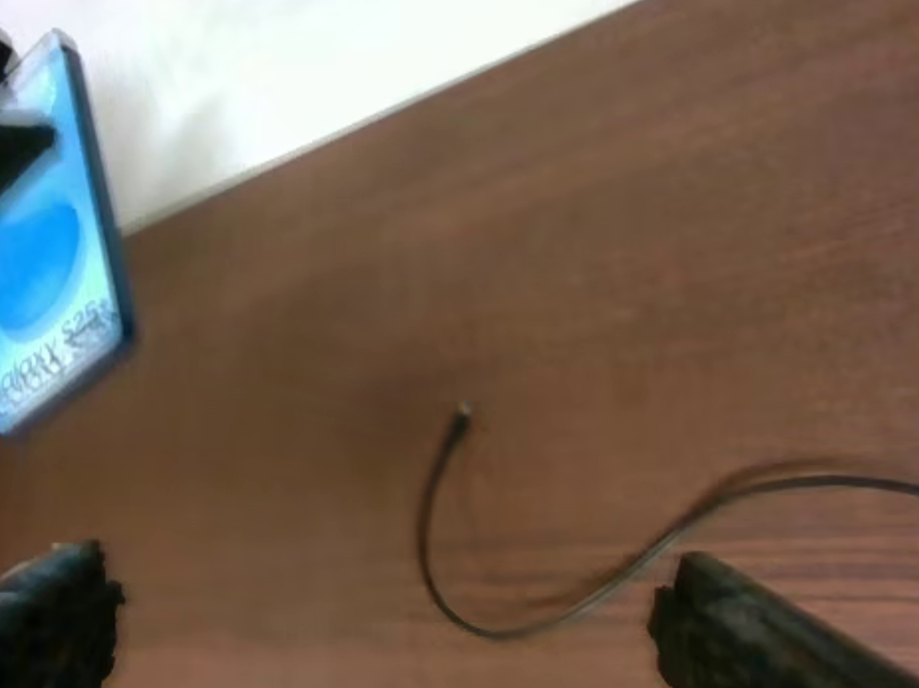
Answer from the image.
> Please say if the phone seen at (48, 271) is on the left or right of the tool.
left
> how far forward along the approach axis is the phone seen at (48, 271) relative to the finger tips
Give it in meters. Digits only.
0.154
